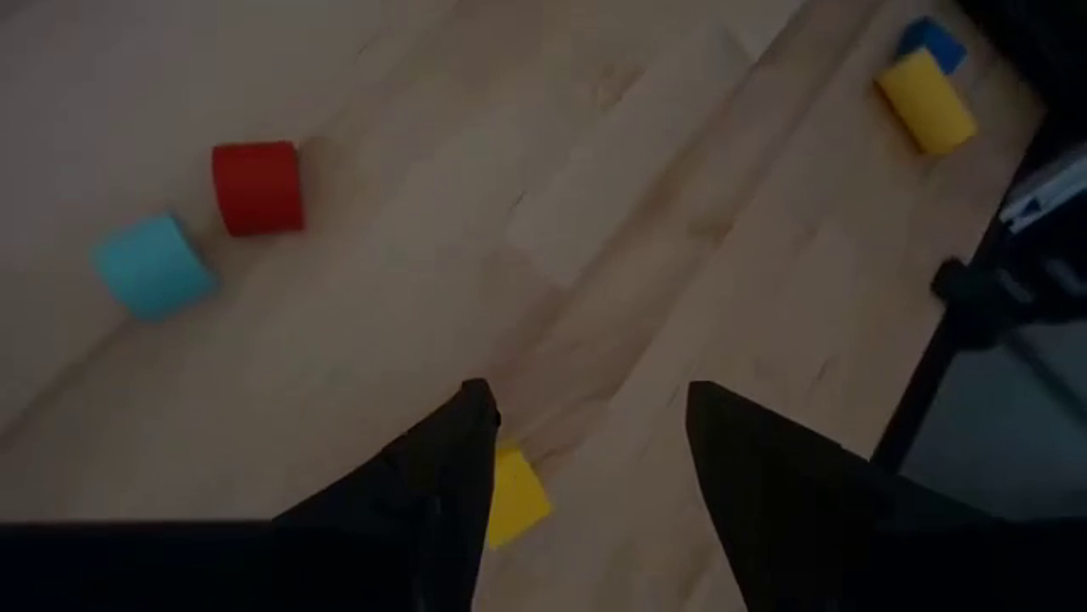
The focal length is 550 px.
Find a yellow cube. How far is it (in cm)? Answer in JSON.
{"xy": [515, 495], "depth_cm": 22.4}
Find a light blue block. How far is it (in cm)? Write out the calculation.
Pixel: (153, 269)
Edge pixels: (125, 228), (179, 309)
Span in pixels = √((179 − 125)² + (309 − 228)²) = 97 px
Real span ≈ 3.6 cm
Depth = focal length × real span / span in pixels = 550 × 3.6 / 97 = 20.4 cm
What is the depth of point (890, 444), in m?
0.321
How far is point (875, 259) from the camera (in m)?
0.337
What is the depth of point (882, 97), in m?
0.356
